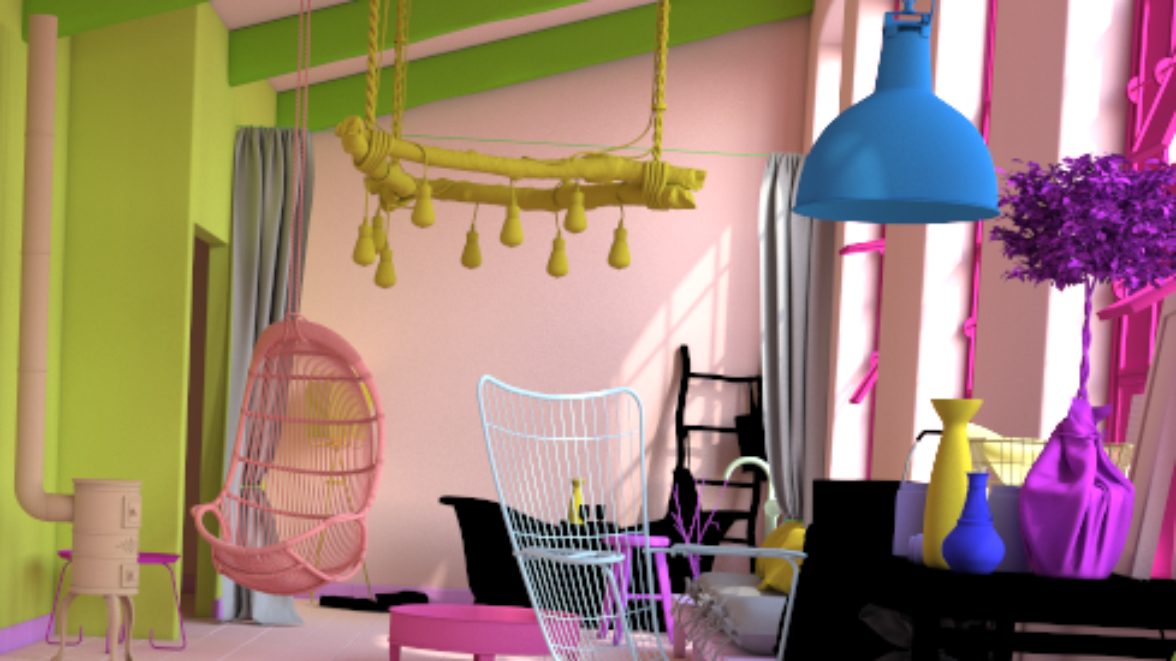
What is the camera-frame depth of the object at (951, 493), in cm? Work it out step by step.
Edge pixels: (955, 397), (942, 567)
True size across the view ≈ 38.7 cm
Apparent size = √((955 - 942)² + (567 - 397)²) = 170 px
Focal length ≈ 2130 px
Distance from the camera = focal length × true size / apparent size = 2130 × 38.7 / 170 = 484.9 cm
